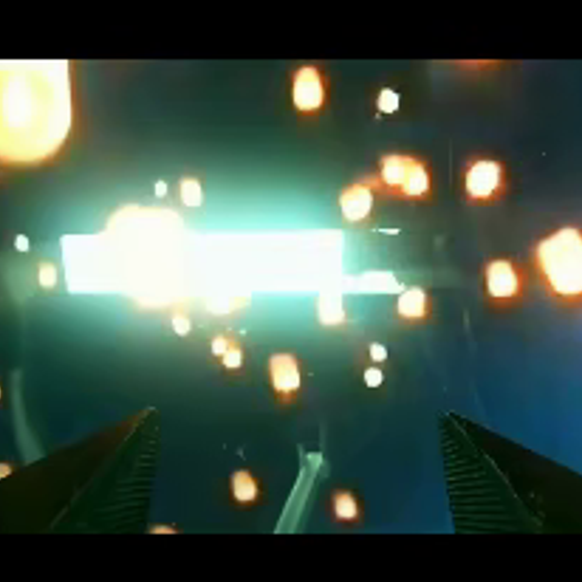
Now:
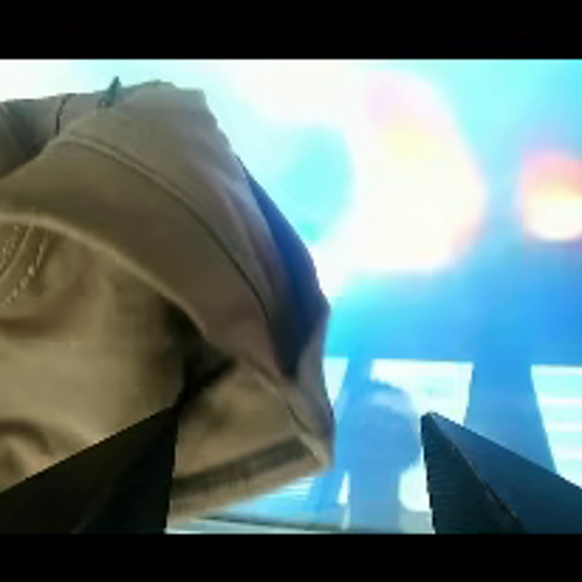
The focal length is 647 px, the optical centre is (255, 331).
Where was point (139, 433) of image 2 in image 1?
on the gripper
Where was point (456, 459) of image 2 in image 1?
on the gripper
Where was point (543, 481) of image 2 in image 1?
on the gripper
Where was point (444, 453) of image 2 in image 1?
on the gripper
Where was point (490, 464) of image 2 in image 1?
on the gripper
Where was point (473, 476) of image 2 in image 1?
on the gripper
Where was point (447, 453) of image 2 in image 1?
on the gripper
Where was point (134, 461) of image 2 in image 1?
on the gripper
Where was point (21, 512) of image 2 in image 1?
on the gripper
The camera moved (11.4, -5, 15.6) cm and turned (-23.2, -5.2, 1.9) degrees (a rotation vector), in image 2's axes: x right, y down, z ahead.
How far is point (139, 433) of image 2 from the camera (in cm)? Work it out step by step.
Match in image 1: it moves with the camera, so can't triangulate
Depth by eye ≈ 14.9 cm
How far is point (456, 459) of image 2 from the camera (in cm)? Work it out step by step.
Match in image 1: it moves with the camera, so can't triangulate
Depth by eye ≈ 14.9 cm
